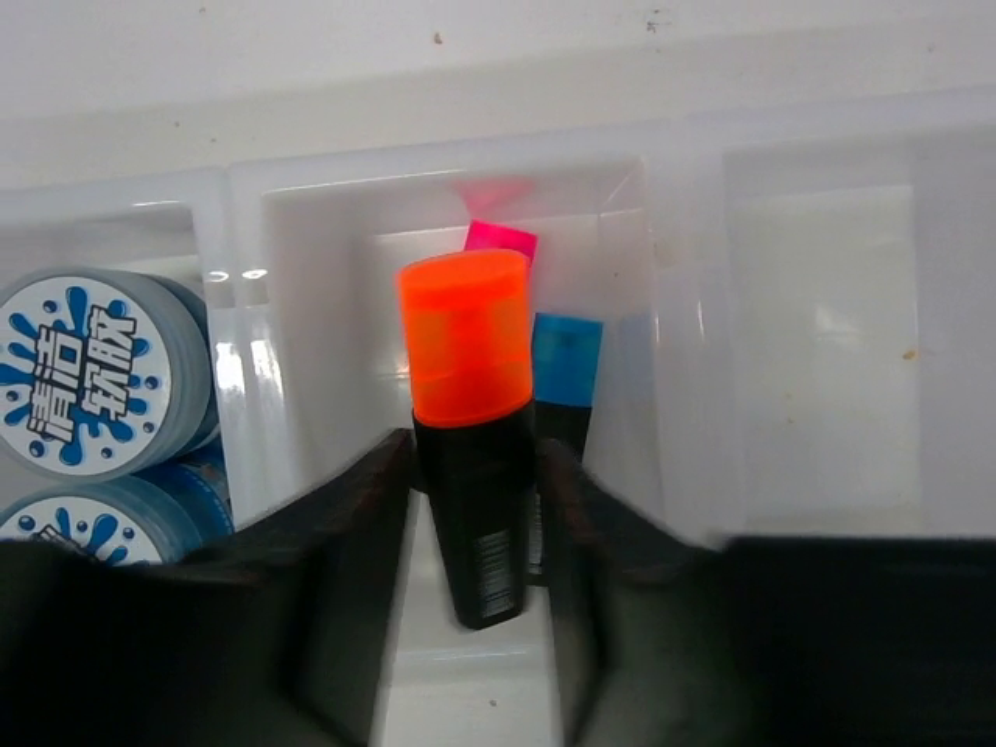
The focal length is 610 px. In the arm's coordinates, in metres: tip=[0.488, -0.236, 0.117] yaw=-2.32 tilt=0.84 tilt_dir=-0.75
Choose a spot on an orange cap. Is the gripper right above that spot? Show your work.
Orange cap: pixel (464, 302)
Going straight down, the gripper lands at: (473, 447)
Offset right in the image ~ -0.001 m
Offset up in the image ~ 0.033 m
Image right, in the arm's axes = (cos(yaw), sin(yaw)) = (cos(-2.32), sin(-2.32)) = (-0.681, -0.732)
Image up, in the arm's axes = (-sin(yaw), cos(yaw)) = (0.732, -0.681)
Move = offset right * image right + offset up * image up = -0.001 * (-0.681, -0.732) + 0.033 * (0.732, -0.681) = (0.025, -0.022) m
Goal = tip + move = (0.488, -0.236) + (0.025, -0.022) = (0.513, -0.258) m
Distance to move = sqrt(0.025**2 + (-0.022)**2) = 0.033 m
Lined up (within 0.02 m)? 0.033 >= 0.02, so no
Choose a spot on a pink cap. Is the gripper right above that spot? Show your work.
Pink cap: pixel (483, 234)
Going straight down, the gripper lands at: (473, 447)
Offset right in the image ~ 0.000 m
Offset up in the image ~ 0.067 m
Image right, in the arm's axes = (cos(yaw), sin(yaw)) = (cos(-2.32), sin(-2.32)) = (-0.681, -0.732)
Image up, in the arm's axes = (-sin(yaw), cos(yaw)) = (0.732, -0.681)
Move = offset right * image right + offset up * image up = 0.000 * (-0.681, -0.732) + 0.067 * (0.732, -0.681) = (0.049, -0.046) m
Goal = tip + move = (0.488, -0.236) + (0.049, -0.046) = (0.537, -0.282) m
Distance to move = sqrt(0.049**2 + (-0.046)**2) = 0.067 m
Lined up (within 0.02 m)? 0.067 >= 0.02, so no
